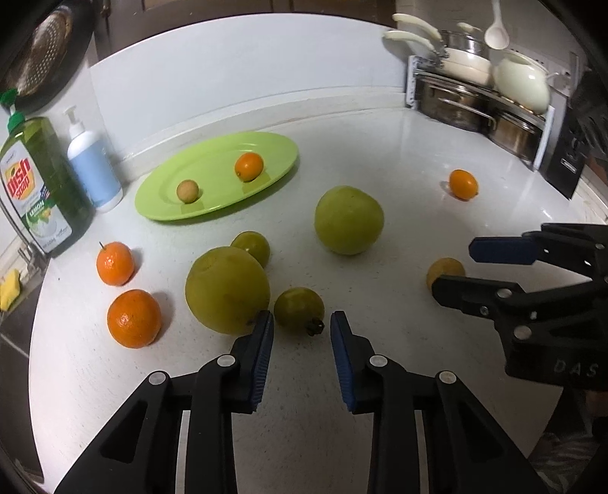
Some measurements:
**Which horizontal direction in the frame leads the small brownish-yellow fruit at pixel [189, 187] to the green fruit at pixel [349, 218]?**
right

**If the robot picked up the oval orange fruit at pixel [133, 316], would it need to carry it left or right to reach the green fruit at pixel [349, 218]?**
right

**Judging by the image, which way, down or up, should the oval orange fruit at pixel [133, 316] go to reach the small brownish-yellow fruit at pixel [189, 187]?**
up

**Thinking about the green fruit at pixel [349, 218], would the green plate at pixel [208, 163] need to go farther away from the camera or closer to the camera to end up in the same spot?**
closer

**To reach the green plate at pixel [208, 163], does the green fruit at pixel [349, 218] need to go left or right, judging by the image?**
left

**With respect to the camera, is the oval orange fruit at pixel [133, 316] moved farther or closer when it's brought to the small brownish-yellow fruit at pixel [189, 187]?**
farther

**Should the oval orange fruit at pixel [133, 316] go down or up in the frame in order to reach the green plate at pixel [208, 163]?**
up

